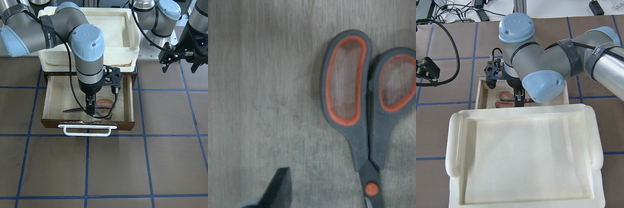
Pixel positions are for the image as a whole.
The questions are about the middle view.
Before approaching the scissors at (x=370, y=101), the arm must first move 0.3 in to the right and 1.8 in up.
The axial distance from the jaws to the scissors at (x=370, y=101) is 0.8 in.
